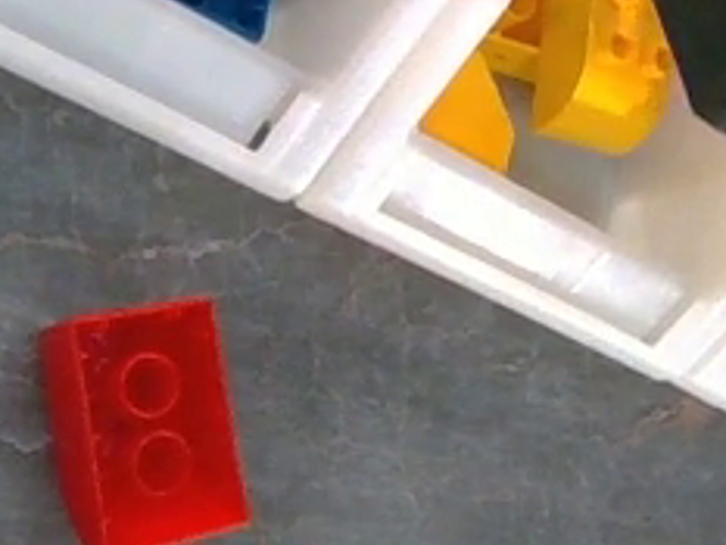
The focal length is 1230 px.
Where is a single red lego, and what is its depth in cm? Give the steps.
Pixel: (144, 428)
Edge pixels: (54, 446), (233, 416)
Size in the image = sqrt((233 - 54)^2 + (446 - 416)^2) = 181 px
Physical size: about 3.6 cm
Distance from the camera = focal length * physical size / size in the image = 1230 * 3.6 / 181 = 24.5 cm
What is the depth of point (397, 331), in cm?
31.4
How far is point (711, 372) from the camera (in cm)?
32.5
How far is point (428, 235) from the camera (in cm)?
28.3
